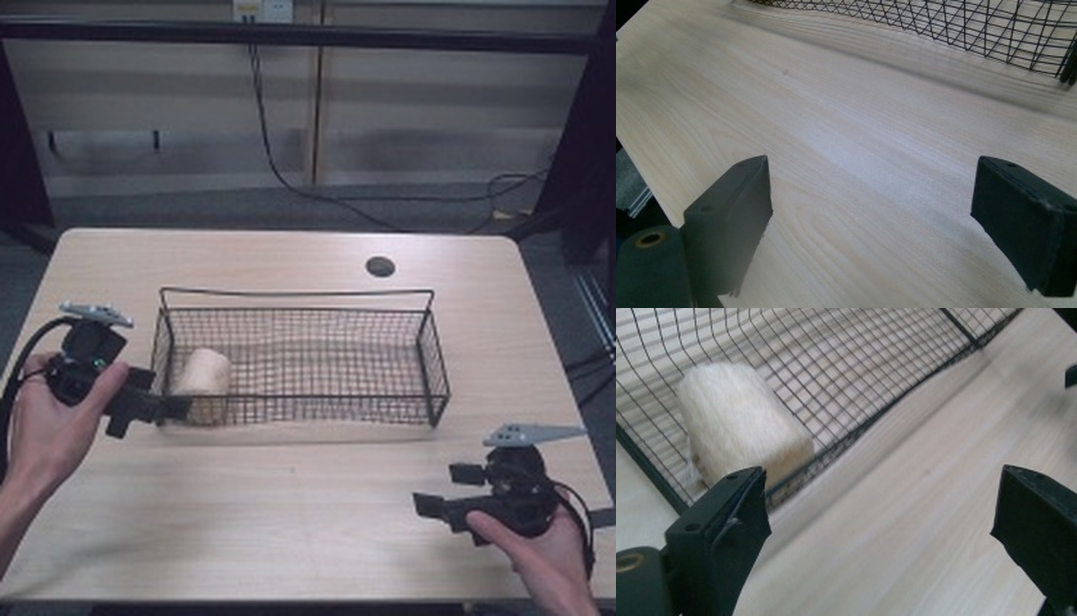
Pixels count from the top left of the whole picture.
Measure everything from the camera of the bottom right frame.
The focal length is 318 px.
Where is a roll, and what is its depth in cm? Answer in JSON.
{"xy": [739, 426], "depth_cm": 17.3}
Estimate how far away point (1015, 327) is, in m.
0.428
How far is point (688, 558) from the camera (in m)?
0.064
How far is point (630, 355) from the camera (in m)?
0.233
